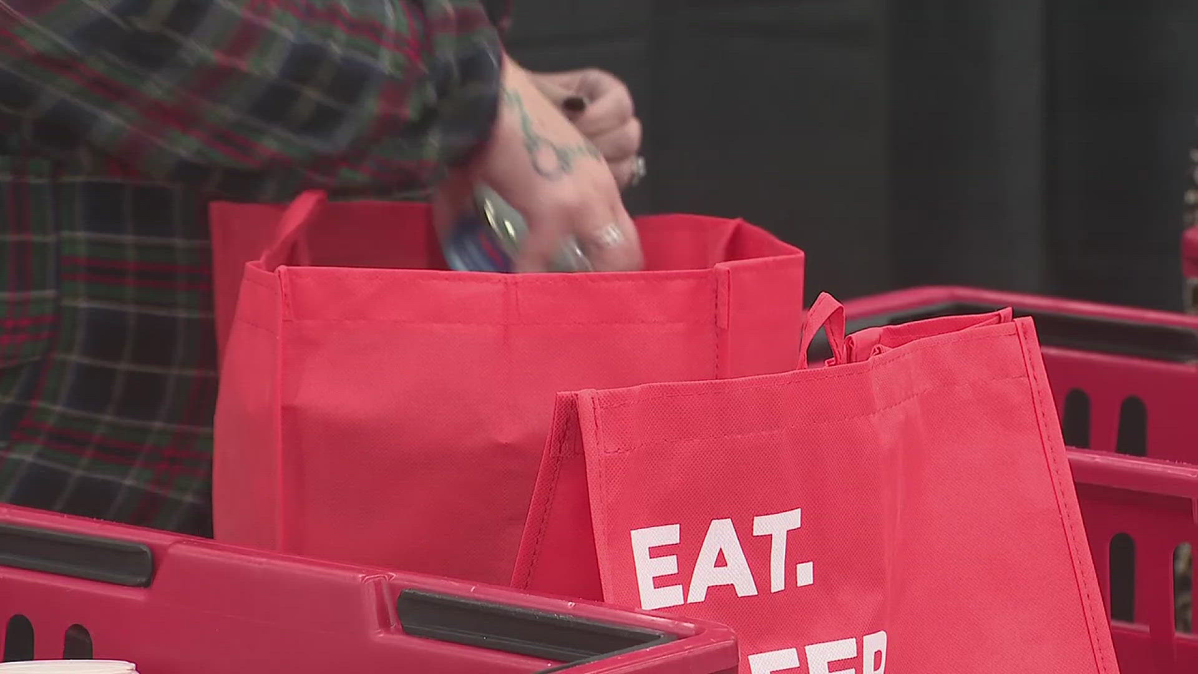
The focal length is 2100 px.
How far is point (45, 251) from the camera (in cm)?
139.7
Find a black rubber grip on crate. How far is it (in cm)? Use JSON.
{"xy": [520, 628], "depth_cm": 107.7}
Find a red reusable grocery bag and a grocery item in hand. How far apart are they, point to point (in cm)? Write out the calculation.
Red reusable grocery bag: at (457, 376), depth ≈ 127.0 cm
Grocery item in hand: at (497, 239), depth ≈ 139.5 cm
Offset across the image ≈ 9.1 cm
Depth offset = 139.5 - 127.0 = 12.5 cm
Total distance = √(offset across the image² + depth offset²) = √(9.1² + 12.5²) = 15.5 cm
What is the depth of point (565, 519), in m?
1.139
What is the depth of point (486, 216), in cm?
139.8
